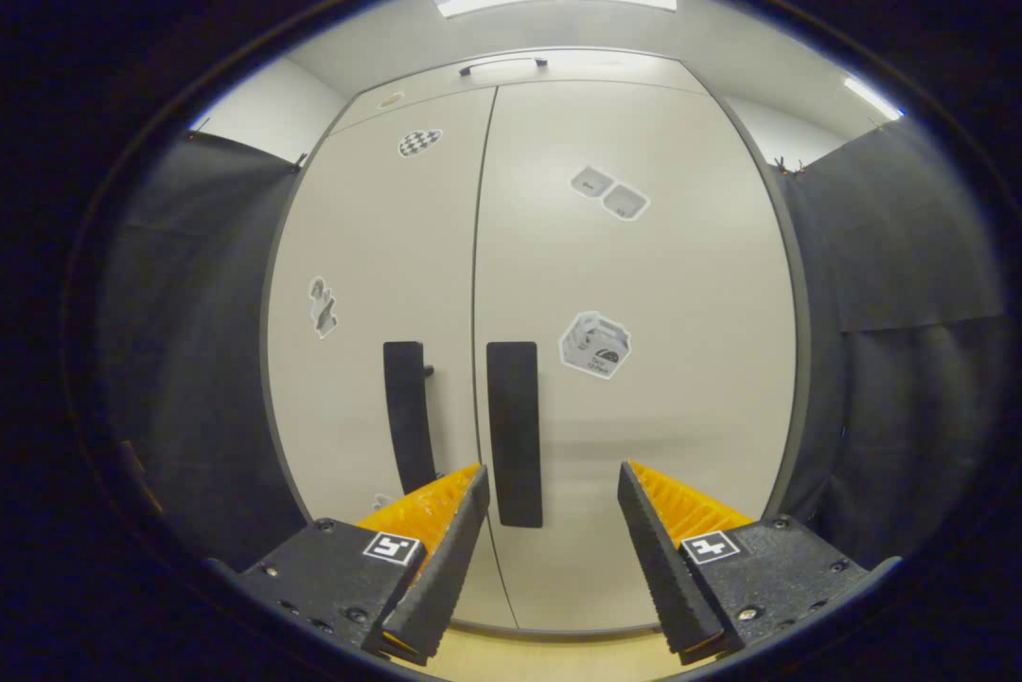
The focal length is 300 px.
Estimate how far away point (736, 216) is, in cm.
18.9
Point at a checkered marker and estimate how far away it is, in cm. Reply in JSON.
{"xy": [420, 138], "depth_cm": 21.4}
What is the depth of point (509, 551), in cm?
20.2
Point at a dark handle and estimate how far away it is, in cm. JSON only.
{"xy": [508, 353], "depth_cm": 17.9}
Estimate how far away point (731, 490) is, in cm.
18.9
